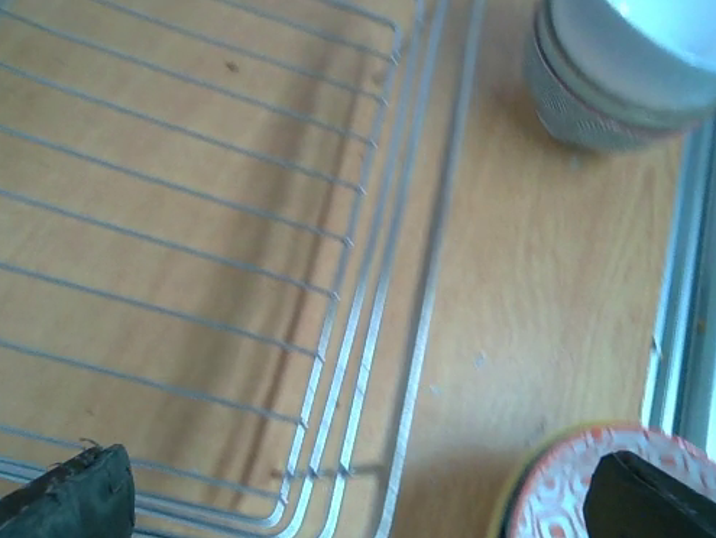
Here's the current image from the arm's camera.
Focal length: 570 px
Input: From the camera, how far is the point at x=29, y=399? (Unit: cm)
Output: around 23.2 cm
Input: how about the point at x=546, y=20, is it farther than 40 cm from the camera
Reply YES or NO.
Output: NO
Input: At what distance from the camera does the point at x=308, y=508 appear? (Unit: cm)
Output: around 24.3 cm
Input: What's the camera's distance to the point at x=595, y=317? (Unit: cm)
Output: around 32.2 cm
Input: What's the camera's distance to the point at x=378, y=256? (Unit: cm)
Output: around 30.2 cm
